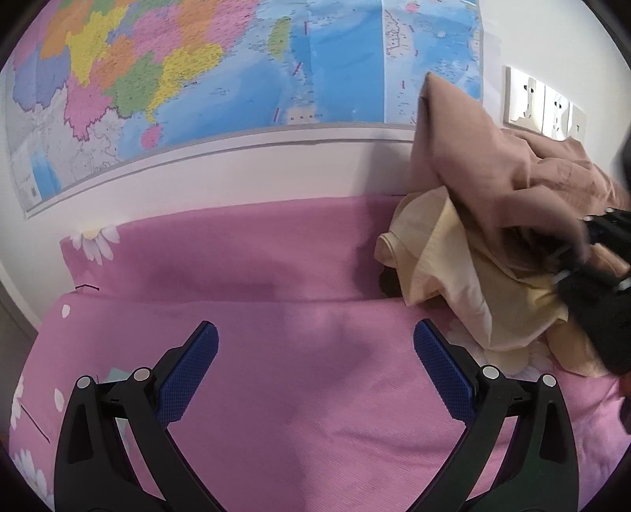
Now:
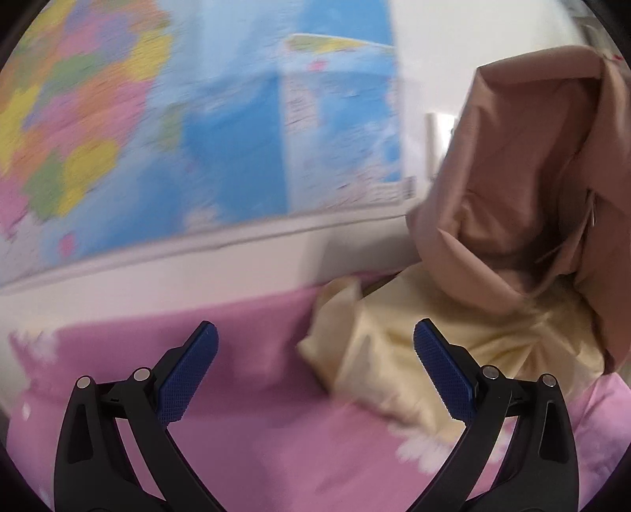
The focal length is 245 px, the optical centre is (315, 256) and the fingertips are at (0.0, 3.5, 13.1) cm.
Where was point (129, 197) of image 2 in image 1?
[229, 92]
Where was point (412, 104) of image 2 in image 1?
[491, 55]
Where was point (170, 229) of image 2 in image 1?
[267, 122]
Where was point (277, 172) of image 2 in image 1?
[374, 86]
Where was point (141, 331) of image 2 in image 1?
[217, 220]
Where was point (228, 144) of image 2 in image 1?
[331, 55]
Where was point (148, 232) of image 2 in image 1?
[244, 124]
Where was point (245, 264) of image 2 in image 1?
[336, 162]
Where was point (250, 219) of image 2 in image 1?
[347, 121]
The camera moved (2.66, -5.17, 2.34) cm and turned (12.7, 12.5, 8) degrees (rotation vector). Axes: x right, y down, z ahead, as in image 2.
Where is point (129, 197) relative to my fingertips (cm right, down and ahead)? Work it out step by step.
Same point in image 1: (229, 92)
Lens distortion: too large to triangulate
Estimated depth ≈ 18.1 cm
Right of the camera ≈ -17.9 cm
Down from the camera ≈ -5.7 cm
Offset = (right, down, depth) - fingertips = (-17.9, -5.7, 18.1) - (0.0, 3.5, 13.1) = (-17.9, -9.2, 5.0) cm
Is that point where the fingertips would close? no
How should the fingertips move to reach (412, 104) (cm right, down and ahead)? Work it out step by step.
Same point in image 1: (491, 55)
Lens distortion: too large to triangulate
Estimated depth ≈ 22.6 cm
Right of the camera ≈ 11.2 cm
Down from the camera ≈ -17.7 cm
Offset = (right, down, depth) - fingertips = (11.2, -17.7, 22.6) - (0.0, 3.5, 13.1) = (11.2, -21.2, 9.5) cm
Is that point where the fingertips would close? no
